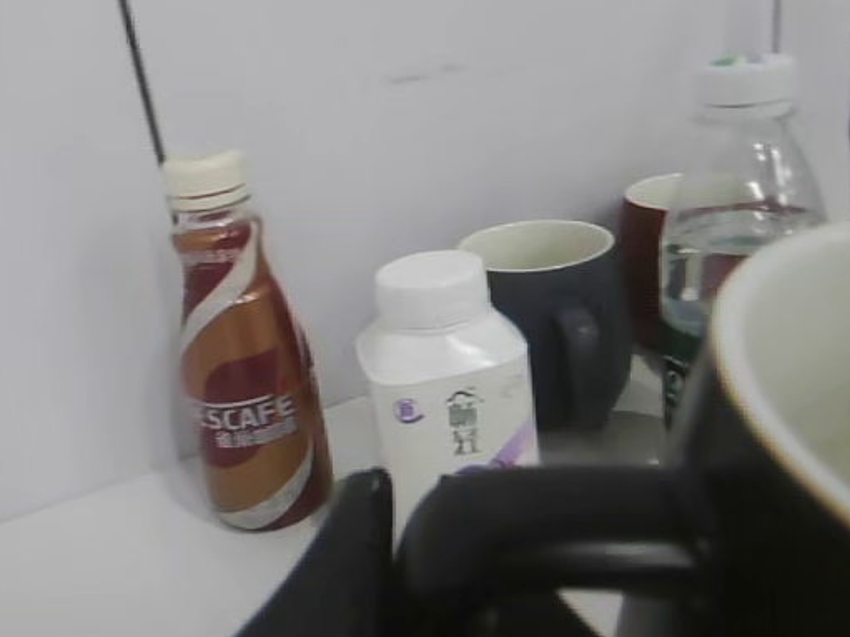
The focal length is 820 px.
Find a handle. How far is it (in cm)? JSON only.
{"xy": [579, 328], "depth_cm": 34.8}
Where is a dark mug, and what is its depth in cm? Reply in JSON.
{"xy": [553, 270], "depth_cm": 36.5}
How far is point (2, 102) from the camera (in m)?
0.344
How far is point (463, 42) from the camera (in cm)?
43.6
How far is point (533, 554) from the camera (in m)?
0.081
